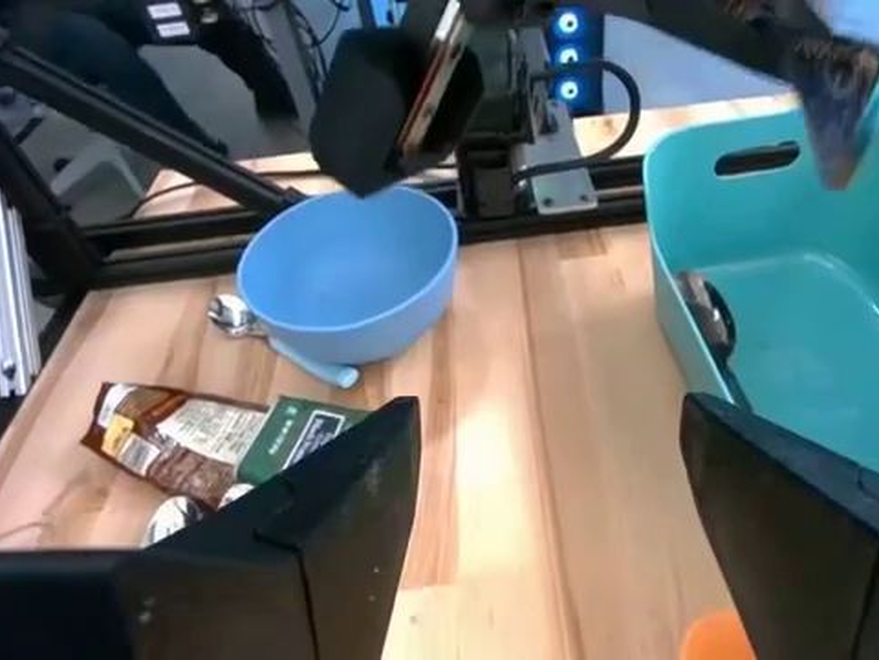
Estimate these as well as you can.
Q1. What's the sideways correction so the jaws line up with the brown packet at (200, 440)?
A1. 0.208 m left

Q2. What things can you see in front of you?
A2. I can see a blue bowl, a teal bin, a brown and green packet, some spoons, a wooden tabletop and parts of robotic equipment.

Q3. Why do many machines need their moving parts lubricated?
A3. Lubrication reduces friction between moving parts, which cuts down on wear and heat.

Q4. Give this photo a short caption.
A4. Robot gripper over a wooden kitchenware table

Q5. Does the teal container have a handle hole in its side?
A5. Yes, there is an oval handle opening near the rim of the teal container.

